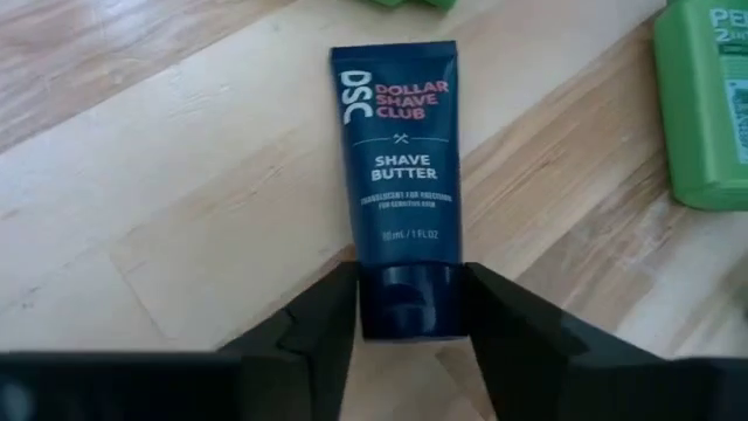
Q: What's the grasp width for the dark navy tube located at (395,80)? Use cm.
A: 3.3
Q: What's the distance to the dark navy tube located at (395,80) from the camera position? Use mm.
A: 122
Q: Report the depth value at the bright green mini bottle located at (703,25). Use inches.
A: 5.8
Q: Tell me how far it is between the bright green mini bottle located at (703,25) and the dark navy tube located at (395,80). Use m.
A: 0.127
